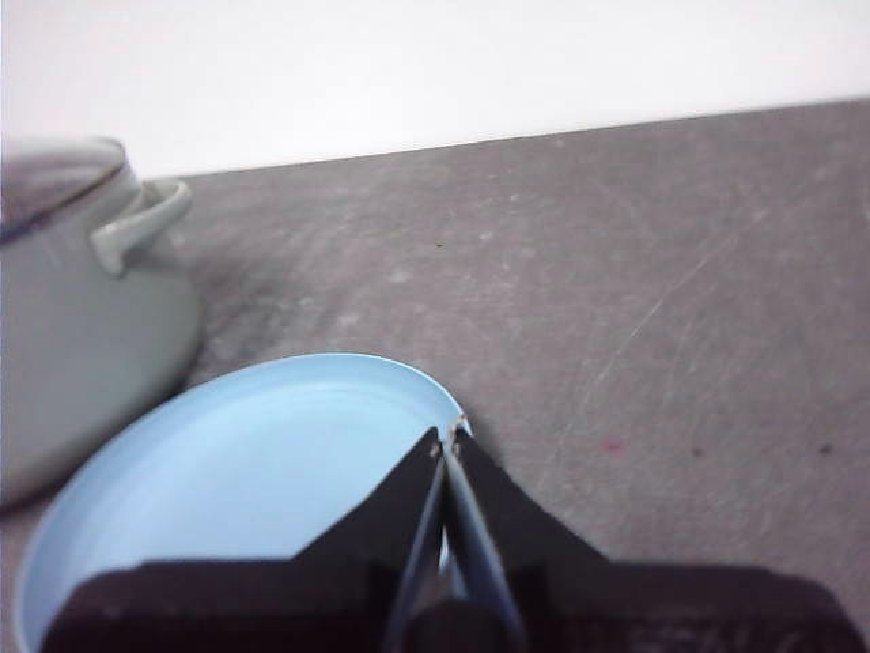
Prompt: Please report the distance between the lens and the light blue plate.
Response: ~32.2 cm

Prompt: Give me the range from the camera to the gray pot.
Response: ~32.0 cm

